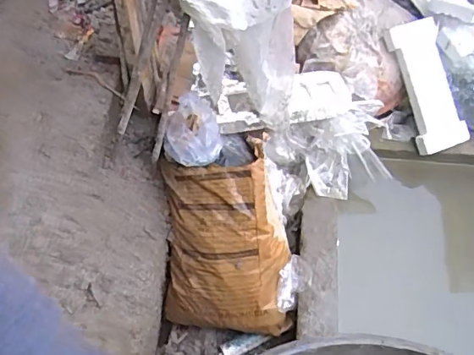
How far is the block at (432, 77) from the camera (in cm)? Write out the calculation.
Edges: (407, 22), (445, 149)
Actual span ≈ 40.2 cm
Span in the image = √((445 - 407)² + (149 - 22)²) = 133 px
Focal length ≈ 490 px
Distance from the camera = focal length · actual span / span in the image = 490 · 40.2 / 133 = 148.1 cm
